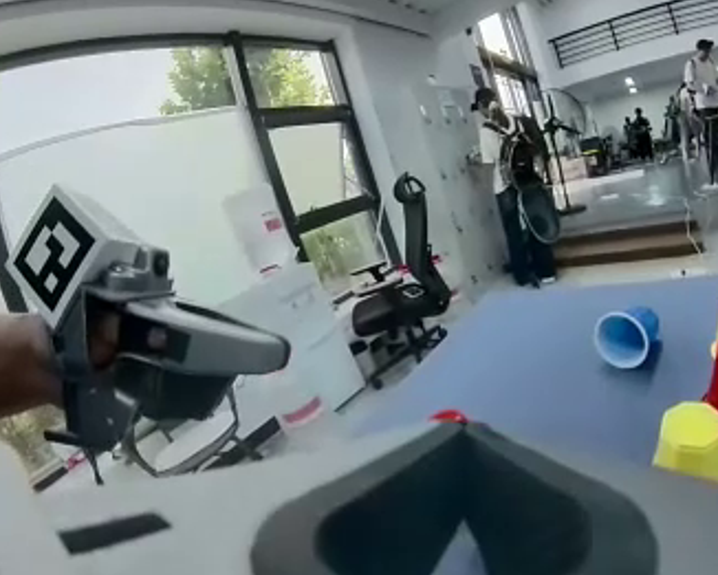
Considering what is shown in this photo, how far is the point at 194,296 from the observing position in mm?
2201

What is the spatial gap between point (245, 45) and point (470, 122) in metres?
2.01

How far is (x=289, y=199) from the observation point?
2.51 meters

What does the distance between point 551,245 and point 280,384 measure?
2111mm

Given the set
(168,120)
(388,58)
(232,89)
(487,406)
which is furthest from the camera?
(388,58)

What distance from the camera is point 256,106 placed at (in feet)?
7.58

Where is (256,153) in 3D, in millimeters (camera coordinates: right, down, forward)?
(-779, -953, 2398)

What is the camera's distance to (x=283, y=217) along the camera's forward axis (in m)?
2.46

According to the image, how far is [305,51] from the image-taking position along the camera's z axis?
263.1 centimetres

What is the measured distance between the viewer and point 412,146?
2490 mm

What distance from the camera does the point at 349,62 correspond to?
266.1 cm

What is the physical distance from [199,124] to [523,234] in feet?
8.24

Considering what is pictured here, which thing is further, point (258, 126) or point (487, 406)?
point (258, 126)

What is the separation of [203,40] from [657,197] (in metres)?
4.39

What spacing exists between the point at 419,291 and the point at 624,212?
2.38 m

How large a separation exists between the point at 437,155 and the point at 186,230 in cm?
185.1

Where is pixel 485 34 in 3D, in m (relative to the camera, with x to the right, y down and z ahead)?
(1.788, -4.143, 4.265)

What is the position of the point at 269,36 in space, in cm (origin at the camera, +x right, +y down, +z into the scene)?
(-84.0, -196.8, 236.6)

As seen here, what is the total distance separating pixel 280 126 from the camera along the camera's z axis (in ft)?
8.20

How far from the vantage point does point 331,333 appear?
6.532 feet

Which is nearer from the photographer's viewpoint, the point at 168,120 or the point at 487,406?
the point at 487,406

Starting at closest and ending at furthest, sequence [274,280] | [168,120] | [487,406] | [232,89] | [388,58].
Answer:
1. [487,406]
2. [274,280]
3. [168,120]
4. [232,89]
5. [388,58]

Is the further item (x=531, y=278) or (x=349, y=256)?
(x=349, y=256)
